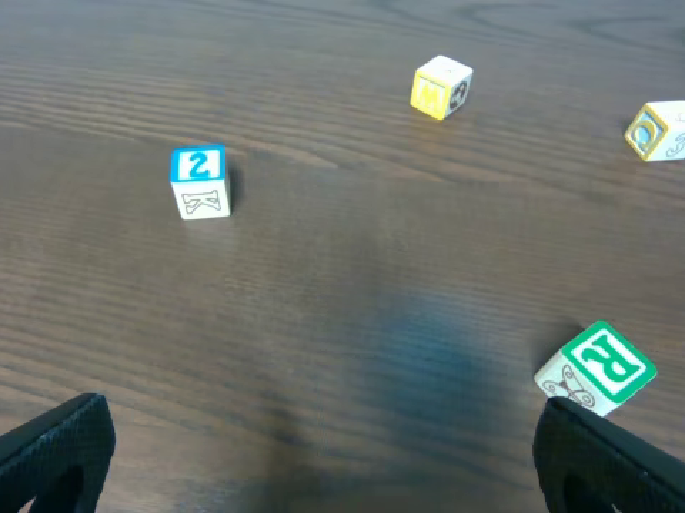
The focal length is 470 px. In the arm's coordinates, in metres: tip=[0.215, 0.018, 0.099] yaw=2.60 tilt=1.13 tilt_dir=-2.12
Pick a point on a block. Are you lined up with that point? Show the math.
Block: pixel (597, 371)
Going straight down, the gripper lands: below the picture
Error right in the picture ≈ 0.118 m
Error up in the picture ≈ 0.050 m
Picture right, in the arm's axes = (cos(yaw), sin(yaw)) = (cos(2.60), sin(2.60)) = (-0.857, 0.516)
Picture up, in the arm's axes = (-sin(yaw), cos(yaw)) = (-0.516, -0.857)
Move = error right × picture right + error up × picture up = 0.118 × (-0.857, 0.516) + 0.050 × (-0.516, -0.857) = (-0.127, 0.018) m
New position = tip + move = (0.215, 0.018) + (-0.127, 0.018) = (0.088, 0.036) m
Length of the move = √((-0.127)² + 0.018²) = 0.128 m
Lined up (within 0.02 m)? 0.128 ≥ 0.02, so no
